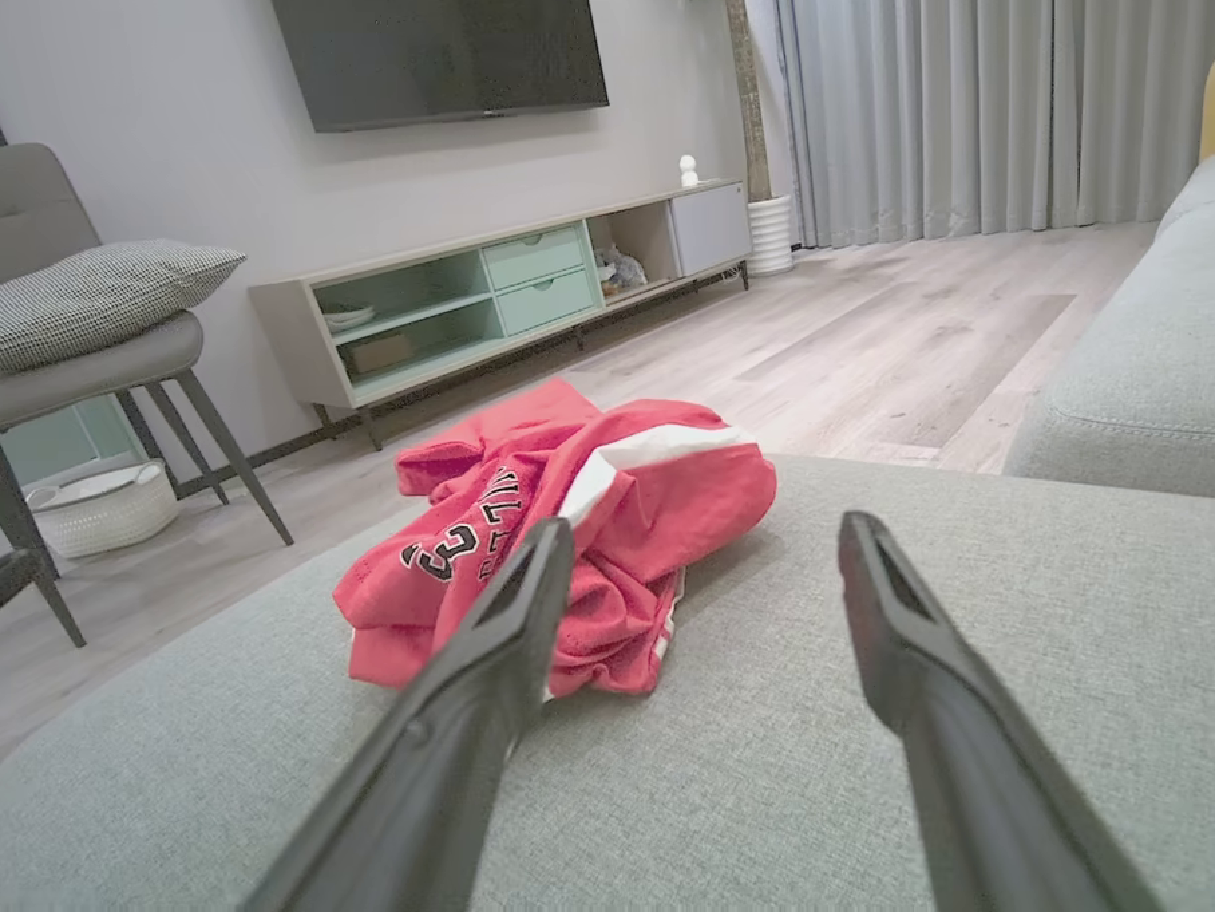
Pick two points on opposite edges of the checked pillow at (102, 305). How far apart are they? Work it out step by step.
True span ≈ 18.0 cm
Edges: (81, 252), (118, 344)
Span in the image = sqrt((118 - 81)^2 + (344 - 252)^2) = 99 px
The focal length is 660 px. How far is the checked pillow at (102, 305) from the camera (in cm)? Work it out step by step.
Distance = focal length * true span / span in the image = 660 * 18.0 / 99 = 120.0 cm
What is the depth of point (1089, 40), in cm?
278.1
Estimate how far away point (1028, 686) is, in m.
0.233
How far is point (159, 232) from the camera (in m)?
1.721
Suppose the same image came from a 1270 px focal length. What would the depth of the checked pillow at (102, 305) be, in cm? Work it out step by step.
Distance = focal length * true span / span in the image = 1270 * 18.0 / 99 = 230.9 cm
